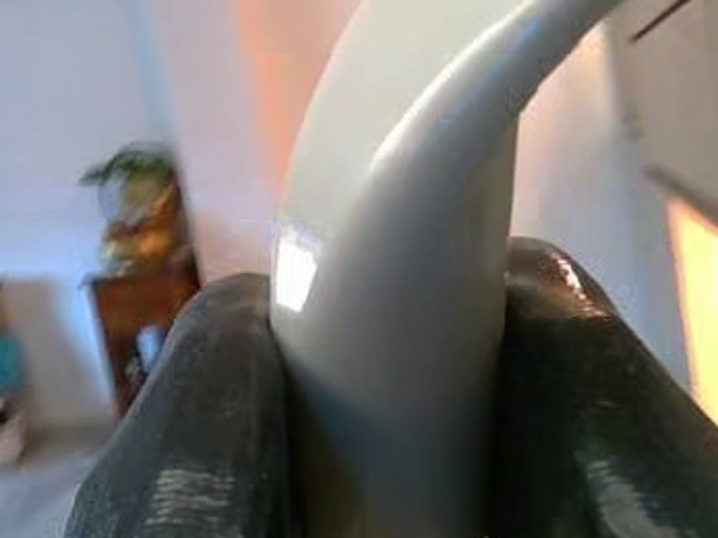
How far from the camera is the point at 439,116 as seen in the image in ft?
0.20

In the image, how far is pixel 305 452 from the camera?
0.256 ft

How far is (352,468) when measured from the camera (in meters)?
0.08

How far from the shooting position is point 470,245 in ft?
0.22

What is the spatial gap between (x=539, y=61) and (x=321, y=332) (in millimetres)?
27

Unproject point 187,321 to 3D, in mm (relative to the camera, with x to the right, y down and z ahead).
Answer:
(-16, 5, 79)

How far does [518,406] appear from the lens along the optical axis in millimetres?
71

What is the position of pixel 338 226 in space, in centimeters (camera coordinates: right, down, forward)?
(-0.2, -0.3, 6.8)

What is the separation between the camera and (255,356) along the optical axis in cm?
7.2

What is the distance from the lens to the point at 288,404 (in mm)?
75

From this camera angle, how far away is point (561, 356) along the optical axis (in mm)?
70

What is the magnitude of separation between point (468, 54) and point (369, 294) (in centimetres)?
2.0

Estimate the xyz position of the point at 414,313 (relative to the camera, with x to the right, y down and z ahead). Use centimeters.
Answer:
(0.4, 0.4, 7.0)

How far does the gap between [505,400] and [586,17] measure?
32 millimetres

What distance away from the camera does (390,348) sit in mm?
71
